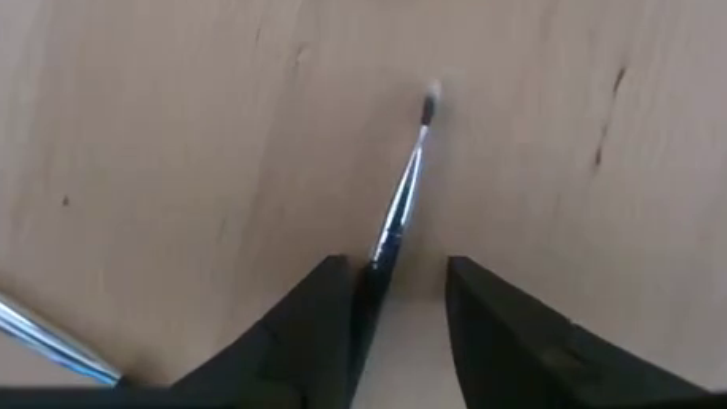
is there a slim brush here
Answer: Yes
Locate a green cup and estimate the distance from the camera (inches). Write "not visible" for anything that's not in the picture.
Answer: not visible
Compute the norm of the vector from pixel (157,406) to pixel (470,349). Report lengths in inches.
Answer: 2.5 inches
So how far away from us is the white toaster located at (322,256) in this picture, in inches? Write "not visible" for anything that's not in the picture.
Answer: not visible
